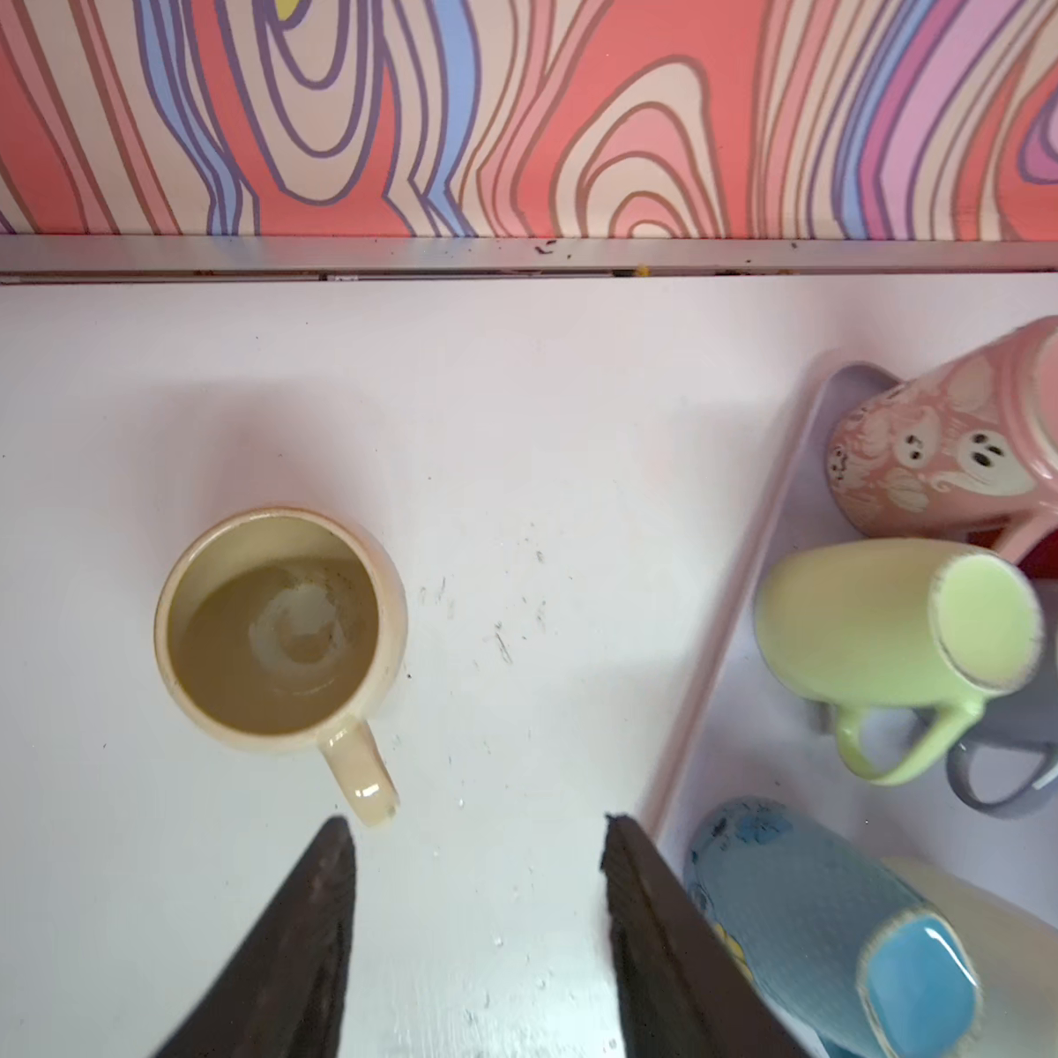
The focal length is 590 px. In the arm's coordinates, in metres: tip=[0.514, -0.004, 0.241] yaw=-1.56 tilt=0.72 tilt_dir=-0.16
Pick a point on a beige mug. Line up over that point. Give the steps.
Beige mug: pixel (279, 622)
Spot straight below the gripper: (411, 734)
Offset right in the picture ≈ -0.068 m
Offset up in the picture ≈ 0.053 m
Picture right, in the arm's axes = (cos(yaw), sin(yaw)) = (cos(-1.56), sin(-1.56)) = (0.011, -1.000)
Picture up, in the arm's axes = (-sin(yaw), cos(yaw)) = (1.000, 0.011)
Move = offset right × picture right + offset up × picture up = -0.068 × (0.011, -1.000) + 0.053 × (1.000, 0.011) = (0.052, 0.069) m
New position = tip + move = (0.514, -0.004) + (0.052, 0.069) = (0.566, 0.065) m
Distance to move = √(0.052² + 0.069²) = 0.086 m
Lined up before moving (within 0.02 m)? 0.086 ≥ 0.02, so no
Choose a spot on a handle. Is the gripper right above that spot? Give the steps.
Handle: pixel (361, 787)
Spot straight below the gripper: (411, 734)
Offset right in the picture ≈ -0.023 m
Offset up in the picture ≈ -0.012 m
Picture right, in the arm's axes = (cos(yaw), sin(yaw)) = (cos(-1.56), sin(-1.56)) = (0.011, -1.000)
Picture up, in the arm's axes = (-sin(yaw), cos(yaw)) = (1.000, 0.011)
Move = offset right × picture right + offset up × picture up = -0.023 × (0.011, -1.000) + (-0.012) × (1.000, 0.011) = (-0.012, 0.023) m
New position = tip + move = (0.514, -0.004) + (-0.012, 0.023) = (0.502, 0.019) m
Distance to move = √((-0.012)² + 0.023²) = 0.026 m
Lined up (within 0.02 m)? 0.026 ≥ 0.02, so no
